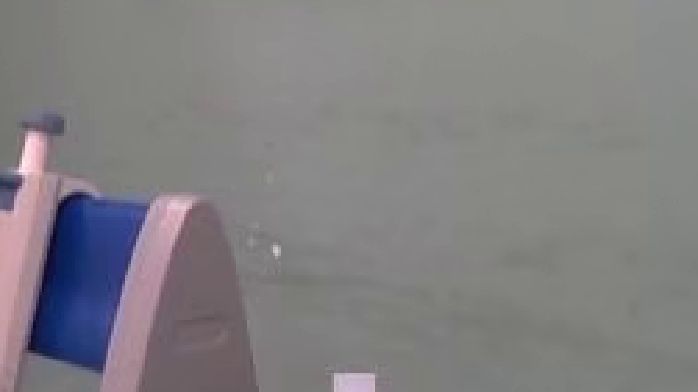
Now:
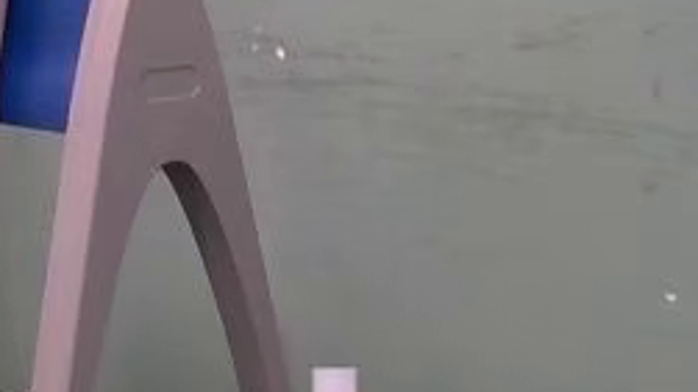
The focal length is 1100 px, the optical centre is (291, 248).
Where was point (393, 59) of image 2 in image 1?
[384, 264]
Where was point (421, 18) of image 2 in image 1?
[412, 228]
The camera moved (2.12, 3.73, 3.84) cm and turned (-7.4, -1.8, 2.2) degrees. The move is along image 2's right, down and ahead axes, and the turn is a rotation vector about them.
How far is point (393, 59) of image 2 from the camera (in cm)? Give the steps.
In image 1: (384, 264)
Lens distortion: small
Corrected for the turn = (384, 264) rotated by (7.4, 1.8, -2.2) degrees = (417, 117)
Disparity in y = 117 - 59 = 58 px
Pixels from centre = 117 - 248 = -131 px
Depth = (focal length * move down - pixels from centre * move ahead) / disparity = (1100 * 3.73 - (-131) * 3.84) / 58 = (4103 - (-503.04)) / 58 = 4606.04 / 58 = 79.4 cm
